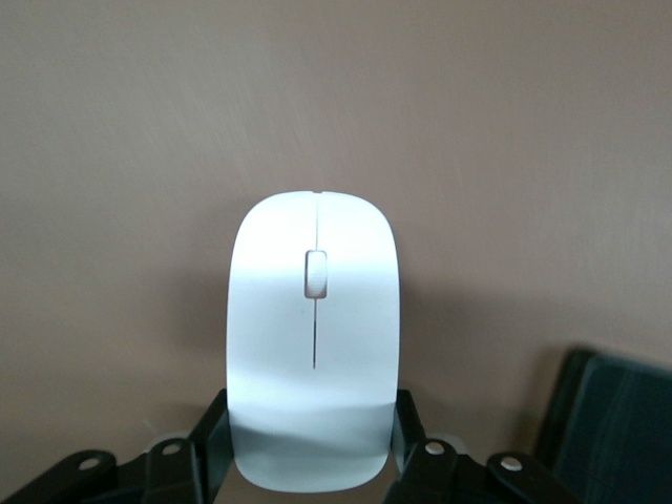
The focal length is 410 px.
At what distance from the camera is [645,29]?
16.6 cm

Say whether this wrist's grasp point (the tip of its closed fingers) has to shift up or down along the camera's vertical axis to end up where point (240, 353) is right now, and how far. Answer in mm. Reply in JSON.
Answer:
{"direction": "up", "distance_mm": 31}

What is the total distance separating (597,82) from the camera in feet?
0.548

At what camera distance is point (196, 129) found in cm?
16.1

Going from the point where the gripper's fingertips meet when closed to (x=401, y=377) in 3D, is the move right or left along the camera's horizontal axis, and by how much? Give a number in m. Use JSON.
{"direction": "right", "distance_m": 0.037}

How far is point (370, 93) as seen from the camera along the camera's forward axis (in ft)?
0.533

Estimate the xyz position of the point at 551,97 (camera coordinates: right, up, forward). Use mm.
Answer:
(88, 66, 167)

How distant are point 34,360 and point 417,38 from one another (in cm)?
20.3

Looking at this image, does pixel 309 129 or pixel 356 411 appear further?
pixel 309 129

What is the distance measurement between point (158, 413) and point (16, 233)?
9.2 centimetres

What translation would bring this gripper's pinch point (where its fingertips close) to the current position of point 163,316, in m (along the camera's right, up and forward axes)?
(-0.062, 0.038, 0.003)

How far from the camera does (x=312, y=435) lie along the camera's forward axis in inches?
5.19

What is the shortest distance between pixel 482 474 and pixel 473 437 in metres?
0.077

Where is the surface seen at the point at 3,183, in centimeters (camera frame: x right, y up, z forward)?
(-13.1, 2.9, 15.8)

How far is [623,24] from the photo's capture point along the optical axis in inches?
6.52

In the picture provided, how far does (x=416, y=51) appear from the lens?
16.2 cm

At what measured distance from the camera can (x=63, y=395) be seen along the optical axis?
0.548 feet

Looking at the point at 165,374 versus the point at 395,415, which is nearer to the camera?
the point at 395,415

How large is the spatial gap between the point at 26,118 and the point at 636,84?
24.6 centimetres

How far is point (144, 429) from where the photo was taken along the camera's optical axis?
0.171m

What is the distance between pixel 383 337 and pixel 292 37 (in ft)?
0.397

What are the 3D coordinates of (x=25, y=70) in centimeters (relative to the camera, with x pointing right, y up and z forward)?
(-12.0, 7.1, 15.5)

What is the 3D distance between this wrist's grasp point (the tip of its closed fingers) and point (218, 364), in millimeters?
44

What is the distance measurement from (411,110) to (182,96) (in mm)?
91
